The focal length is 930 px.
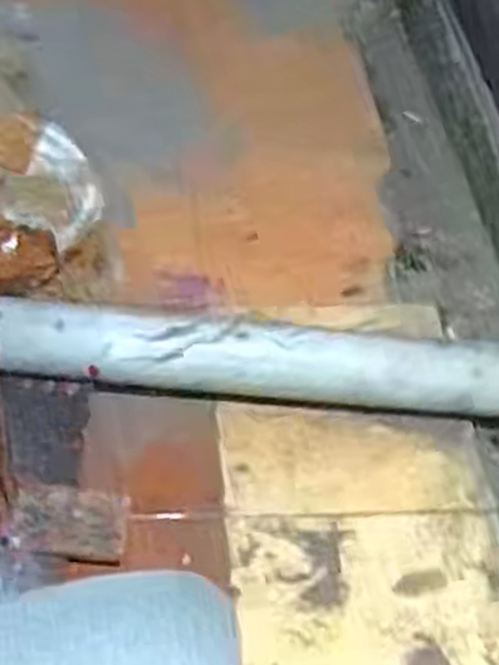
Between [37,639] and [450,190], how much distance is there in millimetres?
1432

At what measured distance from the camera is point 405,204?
1.865m

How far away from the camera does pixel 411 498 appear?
1.357m

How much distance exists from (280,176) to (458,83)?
18.22 inches

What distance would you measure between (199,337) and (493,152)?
783 mm

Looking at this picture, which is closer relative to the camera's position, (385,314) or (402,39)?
(385,314)

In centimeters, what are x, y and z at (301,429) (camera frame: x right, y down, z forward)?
(7.7, 14.8, 141.3)

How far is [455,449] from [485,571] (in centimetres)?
20.0

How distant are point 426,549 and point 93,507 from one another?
47.1 cm

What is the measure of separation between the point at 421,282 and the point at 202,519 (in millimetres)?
646

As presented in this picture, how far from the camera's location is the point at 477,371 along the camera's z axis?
1.399 meters

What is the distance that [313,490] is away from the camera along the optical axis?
1.358m

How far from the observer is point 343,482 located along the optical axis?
136.7 centimetres

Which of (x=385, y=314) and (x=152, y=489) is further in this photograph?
(x=385, y=314)

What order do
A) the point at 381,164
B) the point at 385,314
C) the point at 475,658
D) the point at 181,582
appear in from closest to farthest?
the point at 181,582 < the point at 475,658 < the point at 385,314 < the point at 381,164

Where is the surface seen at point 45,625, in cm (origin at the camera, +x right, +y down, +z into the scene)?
(-13.5, 19.4, 60.0)

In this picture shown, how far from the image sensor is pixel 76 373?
4.531 ft

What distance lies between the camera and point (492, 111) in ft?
6.203

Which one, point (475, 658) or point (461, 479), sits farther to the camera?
point (461, 479)

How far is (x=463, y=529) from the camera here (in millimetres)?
1335

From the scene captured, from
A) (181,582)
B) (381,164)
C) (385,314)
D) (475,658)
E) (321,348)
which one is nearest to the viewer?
(181,582)

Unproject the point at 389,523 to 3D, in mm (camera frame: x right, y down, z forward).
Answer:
(198, 274, 1330)

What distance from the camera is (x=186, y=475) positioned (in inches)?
53.11
